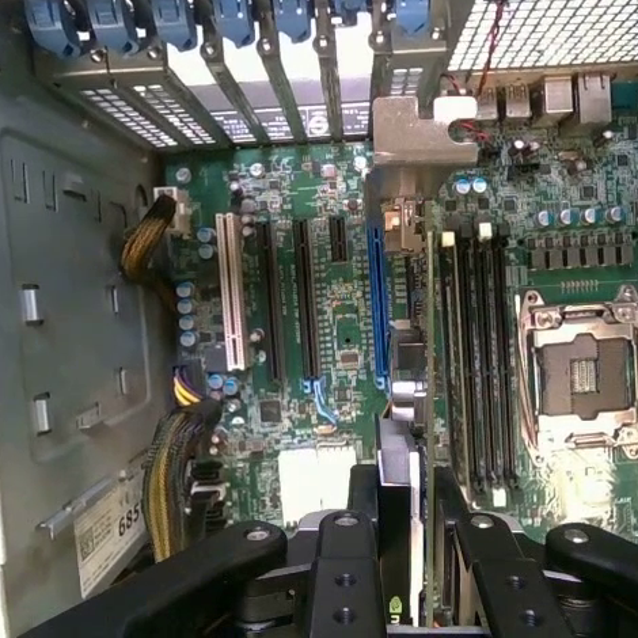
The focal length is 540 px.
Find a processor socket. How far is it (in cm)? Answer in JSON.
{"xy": [585, 397], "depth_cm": 30.8}
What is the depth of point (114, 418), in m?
0.239
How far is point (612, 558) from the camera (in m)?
0.097
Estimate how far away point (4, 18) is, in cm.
17.5
